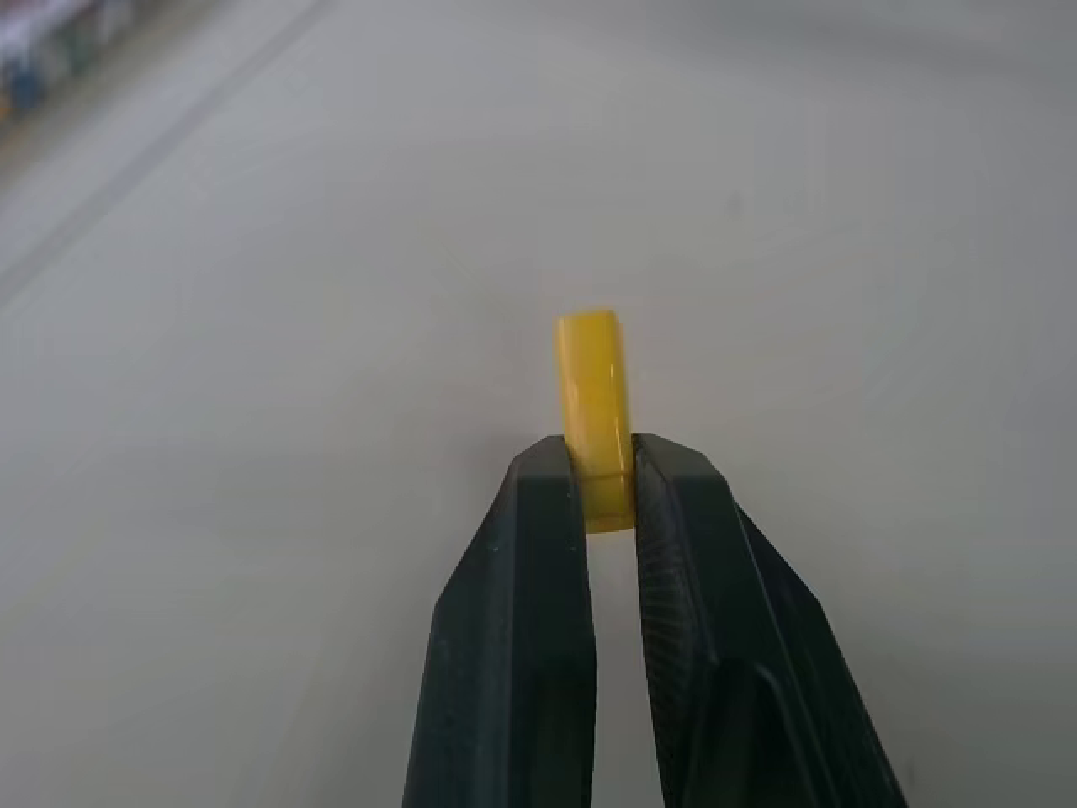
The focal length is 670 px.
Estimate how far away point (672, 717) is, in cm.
6.7
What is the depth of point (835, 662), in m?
0.062
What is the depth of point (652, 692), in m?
0.077
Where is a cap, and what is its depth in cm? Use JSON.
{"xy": [593, 399], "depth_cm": 9.4}
